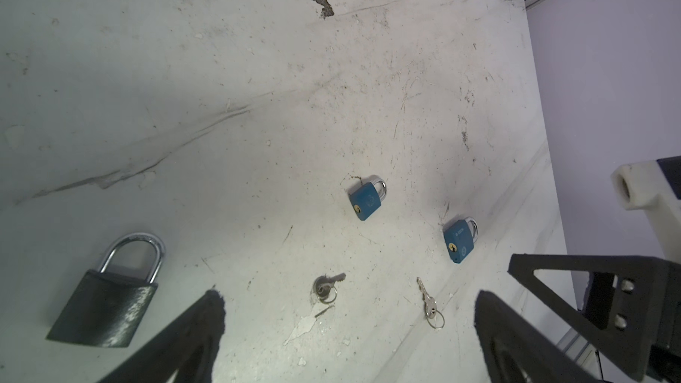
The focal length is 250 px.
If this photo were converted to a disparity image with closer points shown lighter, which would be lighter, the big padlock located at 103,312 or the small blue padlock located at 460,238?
the big padlock
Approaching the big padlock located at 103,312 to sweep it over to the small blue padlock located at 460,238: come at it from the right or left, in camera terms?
left
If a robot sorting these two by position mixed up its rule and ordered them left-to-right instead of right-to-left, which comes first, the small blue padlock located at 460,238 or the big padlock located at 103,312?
the big padlock
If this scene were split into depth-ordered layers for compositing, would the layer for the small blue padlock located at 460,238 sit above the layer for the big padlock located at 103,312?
no
